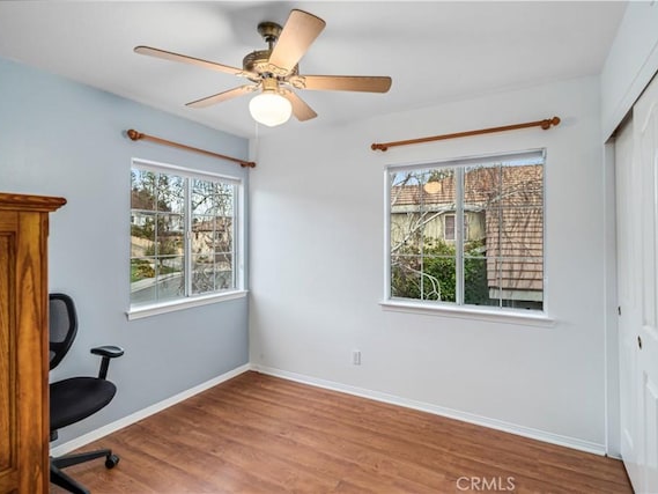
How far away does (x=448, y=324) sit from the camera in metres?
2.75

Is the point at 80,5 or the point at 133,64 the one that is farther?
the point at 133,64

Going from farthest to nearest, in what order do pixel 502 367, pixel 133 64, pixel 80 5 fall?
1. pixel 502 367
2. pixel 133 64
3. pixel 80 5

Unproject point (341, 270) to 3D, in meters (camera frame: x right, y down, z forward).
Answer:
(0.12, 0.21, 3.22)

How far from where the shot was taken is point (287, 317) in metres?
3.54

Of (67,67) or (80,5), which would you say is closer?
(80,5)

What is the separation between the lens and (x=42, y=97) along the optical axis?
2.22 metres

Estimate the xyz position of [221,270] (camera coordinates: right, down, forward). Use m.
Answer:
(-1.06, 0.23, 3.58)

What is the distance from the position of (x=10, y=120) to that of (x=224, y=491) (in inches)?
94.7

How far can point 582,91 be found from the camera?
2.27 metres

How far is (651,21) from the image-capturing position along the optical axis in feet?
4.22

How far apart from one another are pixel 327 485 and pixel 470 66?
2564 mm

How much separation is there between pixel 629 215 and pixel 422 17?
146 cm

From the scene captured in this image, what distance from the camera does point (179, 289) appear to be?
3.17 m

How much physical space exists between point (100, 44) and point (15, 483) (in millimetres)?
2031

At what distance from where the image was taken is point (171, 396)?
9.77 feet

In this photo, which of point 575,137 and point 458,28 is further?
point 575,137

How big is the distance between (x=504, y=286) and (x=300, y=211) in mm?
1880

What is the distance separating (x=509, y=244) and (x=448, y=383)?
1.15 m

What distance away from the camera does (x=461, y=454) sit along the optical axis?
2256 millimetres

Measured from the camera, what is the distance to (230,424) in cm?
265

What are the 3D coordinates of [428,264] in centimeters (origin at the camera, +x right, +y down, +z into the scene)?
(82, 14, 293)

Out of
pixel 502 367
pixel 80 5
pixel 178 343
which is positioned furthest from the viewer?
pixel 178 343
